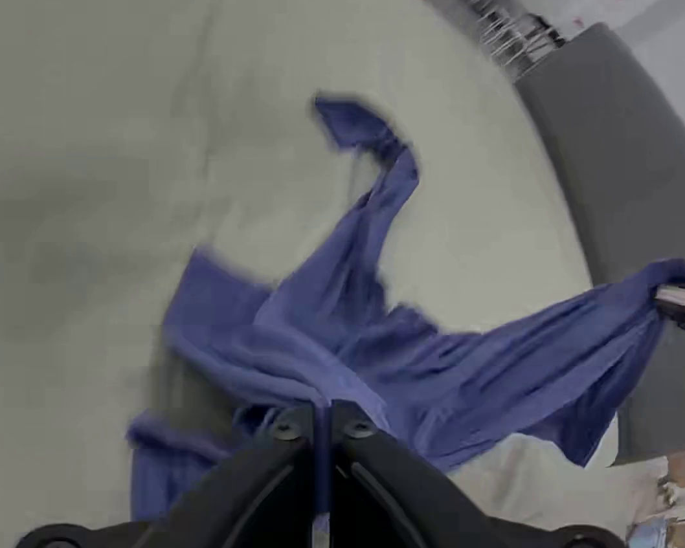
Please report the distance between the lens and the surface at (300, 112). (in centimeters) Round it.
40 cm
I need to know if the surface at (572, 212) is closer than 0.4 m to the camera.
No
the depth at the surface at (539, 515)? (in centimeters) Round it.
47 cm
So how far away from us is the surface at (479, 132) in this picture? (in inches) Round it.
31 in
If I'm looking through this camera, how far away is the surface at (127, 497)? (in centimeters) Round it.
19 cm
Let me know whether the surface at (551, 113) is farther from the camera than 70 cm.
Yes
